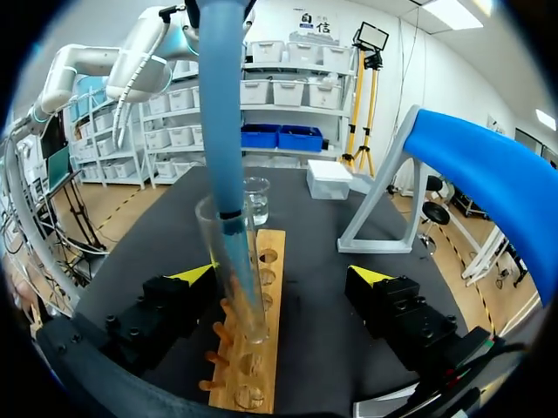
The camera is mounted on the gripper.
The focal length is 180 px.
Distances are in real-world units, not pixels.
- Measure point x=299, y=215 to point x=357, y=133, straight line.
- 206.1 cm
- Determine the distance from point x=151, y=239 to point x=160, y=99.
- 203.6 cm
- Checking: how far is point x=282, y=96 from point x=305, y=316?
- 161.2 cm
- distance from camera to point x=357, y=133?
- 204.2 cm
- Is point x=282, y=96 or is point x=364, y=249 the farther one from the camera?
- Point x=282, y=96
